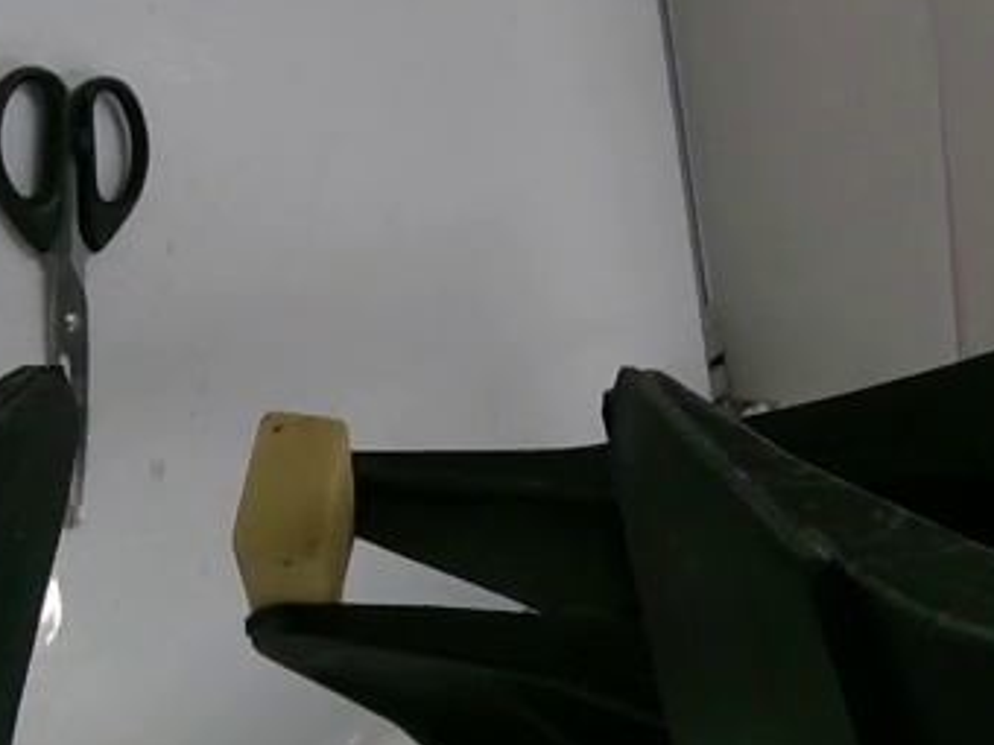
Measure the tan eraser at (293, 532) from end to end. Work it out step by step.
Physical size ≈ 2.7 cm
Edge pixels: (293, 416), (293, 603)
Apparent size = 603 - 416 = 187 px
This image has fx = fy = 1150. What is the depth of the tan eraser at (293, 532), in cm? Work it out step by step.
Distance from the camera = focal length · physical size / apparent size = 1150 · 2.7 / 187 = 16.6 cm
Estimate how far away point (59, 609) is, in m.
0.391
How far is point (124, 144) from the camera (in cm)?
41.7
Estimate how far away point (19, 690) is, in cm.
12.6
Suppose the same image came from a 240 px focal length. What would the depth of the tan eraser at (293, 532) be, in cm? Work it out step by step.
Distance from the camera = focal length · physical size / apparent size = 240 · 2.7 / 187 = 3.5 cm
